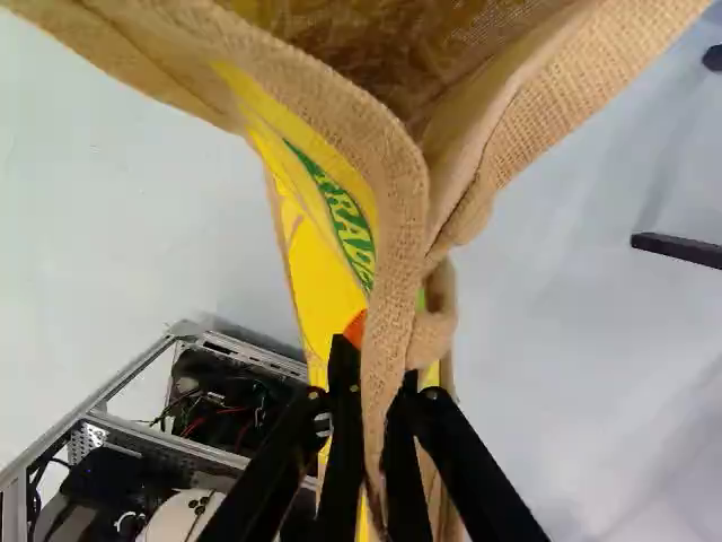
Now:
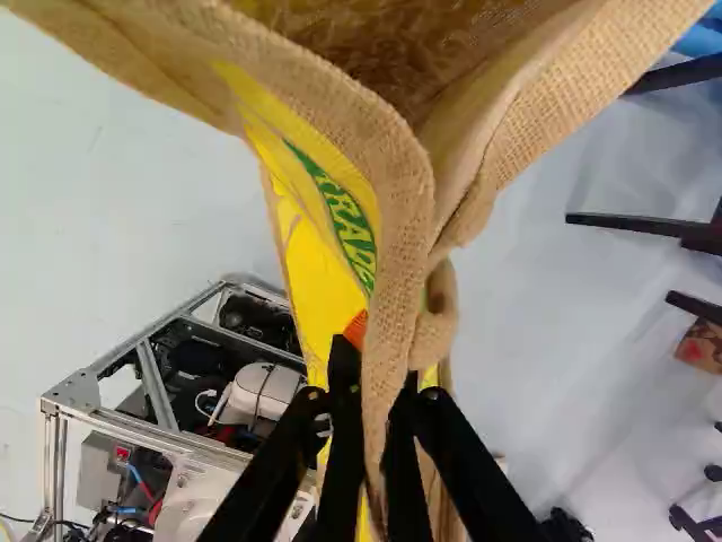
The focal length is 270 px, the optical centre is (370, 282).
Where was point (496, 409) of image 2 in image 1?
[523, 462]
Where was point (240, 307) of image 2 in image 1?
[197, 366]
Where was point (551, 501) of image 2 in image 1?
out of view
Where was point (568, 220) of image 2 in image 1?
[633, 245]
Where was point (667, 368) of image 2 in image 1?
out of view
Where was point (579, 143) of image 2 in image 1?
[657, 138]
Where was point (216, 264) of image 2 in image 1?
[172, 305]
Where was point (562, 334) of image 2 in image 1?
[611, 382]
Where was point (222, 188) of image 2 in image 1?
[167, 212]
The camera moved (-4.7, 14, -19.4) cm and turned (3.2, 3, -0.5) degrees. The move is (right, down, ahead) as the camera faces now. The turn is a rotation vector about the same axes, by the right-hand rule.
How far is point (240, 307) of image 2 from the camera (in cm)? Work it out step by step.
In image 1: (197, 366)
Lens distortion: small
Corrected for the turn = (197, 366) rotated by (-3.2, -3, 0.5) degrees = (172, 385)
Shift in y = 385 - 307 = 78 px
Pixels from centre = 385 - 282 = 103 px
Depth = (focal length · move down - pixels from centre · move ahead) / shift = (270 · 14 - 103 · (-19.4)) / 78 = (3780 - (-1998.2)) / 78 = 5778.2 / 78 = 74.1 cm
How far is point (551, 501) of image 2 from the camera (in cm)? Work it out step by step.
In image 1: out of view, so can't triangulate
Estimated depth ≈ 124.9 cm
